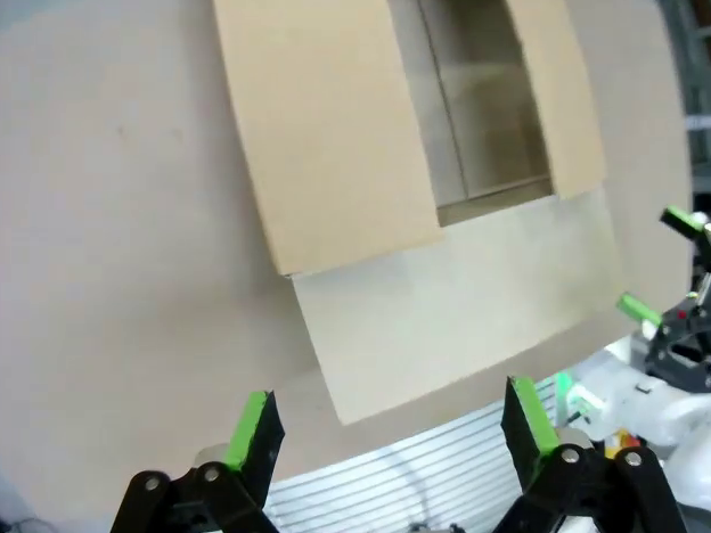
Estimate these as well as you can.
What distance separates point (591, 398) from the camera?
approximately 689mm
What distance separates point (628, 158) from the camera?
approximately 547mm
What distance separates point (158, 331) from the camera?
approximately 387mm
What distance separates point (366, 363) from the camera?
approximately 332mm
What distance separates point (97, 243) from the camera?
approximately 354mm
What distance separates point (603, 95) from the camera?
approximately 512mm
